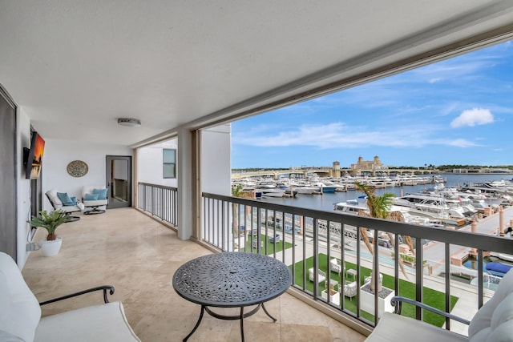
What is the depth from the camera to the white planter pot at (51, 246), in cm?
371.1
